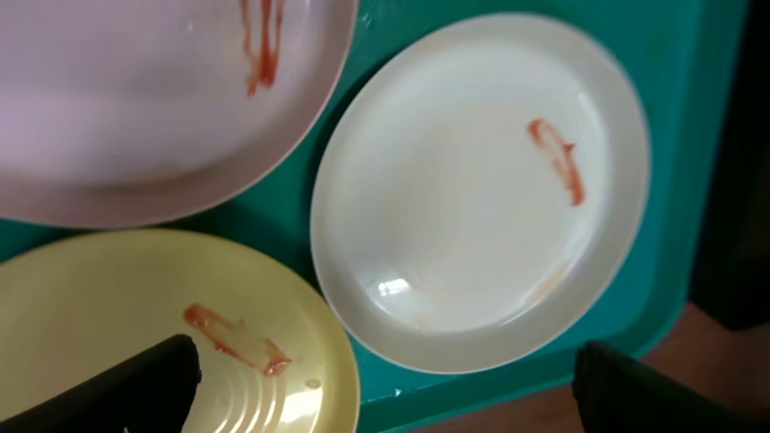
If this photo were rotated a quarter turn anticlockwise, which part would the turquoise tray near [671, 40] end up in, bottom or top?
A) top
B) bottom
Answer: A) top
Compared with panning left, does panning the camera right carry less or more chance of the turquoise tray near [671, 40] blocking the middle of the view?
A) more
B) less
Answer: A) more
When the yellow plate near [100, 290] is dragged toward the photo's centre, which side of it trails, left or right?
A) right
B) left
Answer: B) left
